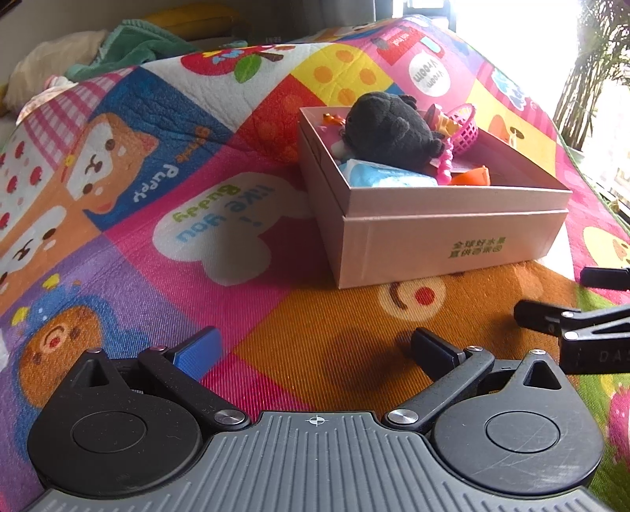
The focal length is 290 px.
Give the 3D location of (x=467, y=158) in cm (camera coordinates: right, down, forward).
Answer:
(16.3, -11.0, 27.5)

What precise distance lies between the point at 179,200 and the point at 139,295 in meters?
0.129

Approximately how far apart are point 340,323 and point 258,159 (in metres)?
0.233

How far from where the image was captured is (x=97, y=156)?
29.2 centimetres

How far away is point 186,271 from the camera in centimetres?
19.6

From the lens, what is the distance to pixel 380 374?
14.0cm

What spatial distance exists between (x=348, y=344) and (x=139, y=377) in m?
0.107

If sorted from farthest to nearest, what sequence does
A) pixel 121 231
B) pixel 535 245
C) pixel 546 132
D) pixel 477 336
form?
1. pixel 546 132
2. pixel 121 231
3. pixel 535 245
4. pixel 477 336

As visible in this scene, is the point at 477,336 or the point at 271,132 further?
the point at 271,132

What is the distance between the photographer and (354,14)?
51.4cm

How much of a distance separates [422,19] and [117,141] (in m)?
0.577

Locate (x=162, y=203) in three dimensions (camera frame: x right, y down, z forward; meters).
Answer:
(-0.159, -0.059, 0.272)

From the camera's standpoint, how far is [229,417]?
0.062m

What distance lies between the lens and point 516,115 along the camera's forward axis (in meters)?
0.402

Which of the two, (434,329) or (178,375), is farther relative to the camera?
(434,329)

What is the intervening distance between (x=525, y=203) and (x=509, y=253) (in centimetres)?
4.5

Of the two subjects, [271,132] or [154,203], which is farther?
[271,132]

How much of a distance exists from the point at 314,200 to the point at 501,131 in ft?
1.263

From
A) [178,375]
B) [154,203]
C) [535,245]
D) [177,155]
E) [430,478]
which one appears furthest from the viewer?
[177,155]

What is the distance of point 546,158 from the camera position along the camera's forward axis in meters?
0.368

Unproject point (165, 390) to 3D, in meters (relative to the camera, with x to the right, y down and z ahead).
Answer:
(-0.044, 0.037, 0.071)

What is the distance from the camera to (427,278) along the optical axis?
191mm

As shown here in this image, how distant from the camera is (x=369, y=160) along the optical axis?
238mm
